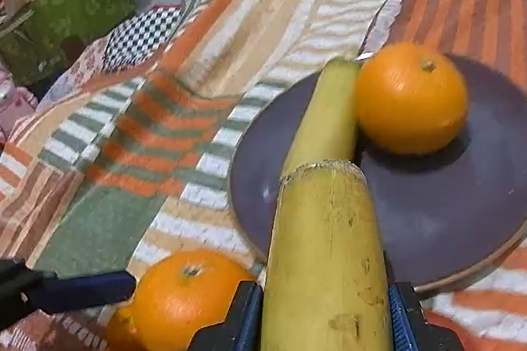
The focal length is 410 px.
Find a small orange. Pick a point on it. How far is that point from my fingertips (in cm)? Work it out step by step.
Where the fingertips would meet: pixel (325, 308), depth ≈ 12.9 cm
Small orange: pixel (412, 98), depth ≈ 20.4 cm
Ahead = object depth - fingertip depth = 20.4 - 12.9 = 7.5 cm
Right of the fingertips ≈ 4.5 cm
Down from the fingertips ≈ -8.7 cm
Total distance = √(ahead² + right² + down²) = √(7.5² + 4.5² + (-8.7)²) = 12.3 cm
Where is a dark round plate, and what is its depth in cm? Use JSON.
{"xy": [452, 208], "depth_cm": 20.9}
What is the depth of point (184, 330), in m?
0.156
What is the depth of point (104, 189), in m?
0.295
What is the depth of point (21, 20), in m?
1.039
